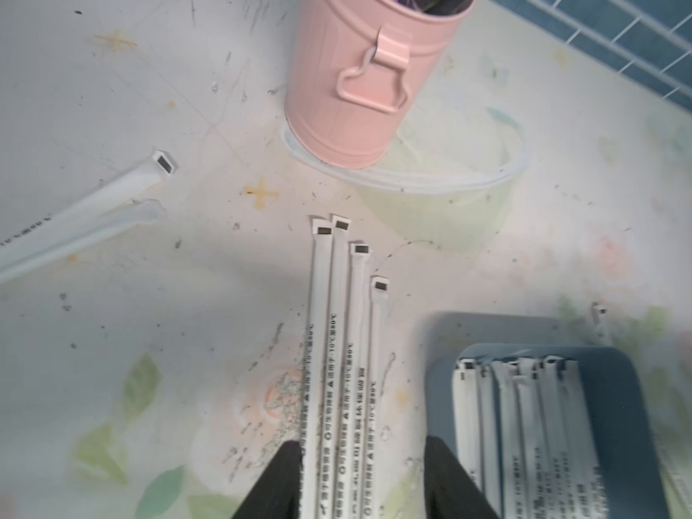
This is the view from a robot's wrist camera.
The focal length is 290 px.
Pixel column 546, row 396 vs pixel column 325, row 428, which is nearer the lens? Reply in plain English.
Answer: Of pixel column 546, row 396 and pixel column 325, row 428, the camera is closer to pixel column 325, row 428.
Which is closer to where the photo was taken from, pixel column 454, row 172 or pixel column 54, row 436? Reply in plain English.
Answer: Depth-wise, of pixel column 454, row 172 and pixel column 54, row 436, the nearer is pixel column 54, row 436.
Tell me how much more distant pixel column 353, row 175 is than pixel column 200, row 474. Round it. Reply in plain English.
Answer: The distance from the camera to pixel column 353, row 175 exceeds that to pixel column 200, row 474 by 9 cm.
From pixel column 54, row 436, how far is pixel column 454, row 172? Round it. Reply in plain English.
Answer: Pixel column 54, row 436 and pixel column 454, row 172 are 33 cm apart.
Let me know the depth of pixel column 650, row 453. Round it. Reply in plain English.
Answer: Pixel column 650, row 453 is at a depth of 21 cm.
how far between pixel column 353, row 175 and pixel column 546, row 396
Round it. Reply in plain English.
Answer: The actual distance between pixel column 353, row 175 and pixel column 546, row 396 is close to 24 cm.
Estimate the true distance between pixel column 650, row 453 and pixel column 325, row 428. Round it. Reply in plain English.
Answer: Pixel column 650, row 453 and pixel column 325, row 428 are 26 cm apart.
